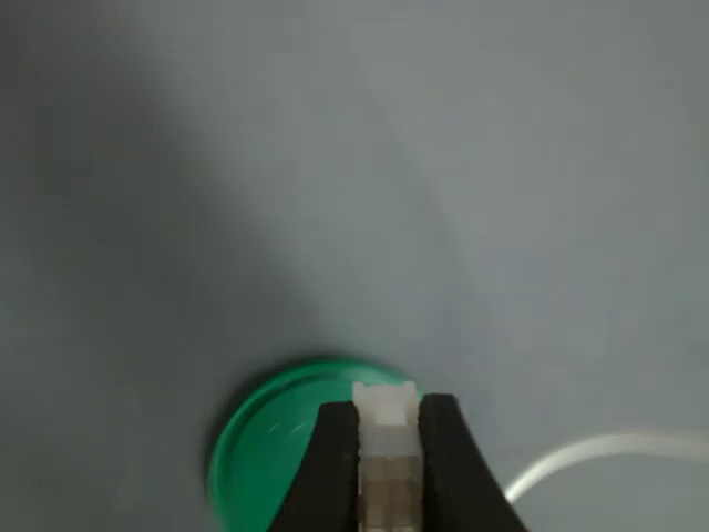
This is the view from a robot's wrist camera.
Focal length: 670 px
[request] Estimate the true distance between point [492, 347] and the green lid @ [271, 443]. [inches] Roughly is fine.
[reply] My estimate is 3 in.
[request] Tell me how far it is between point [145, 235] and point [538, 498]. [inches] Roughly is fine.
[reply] My estimate is 7 in.
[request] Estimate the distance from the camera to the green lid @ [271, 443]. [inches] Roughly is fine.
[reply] Roughly 9 in.
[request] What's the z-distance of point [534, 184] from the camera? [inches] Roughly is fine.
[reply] I'd say 9 in.
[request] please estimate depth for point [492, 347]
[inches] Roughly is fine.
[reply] Point [492, 347] sits about 9 in away.
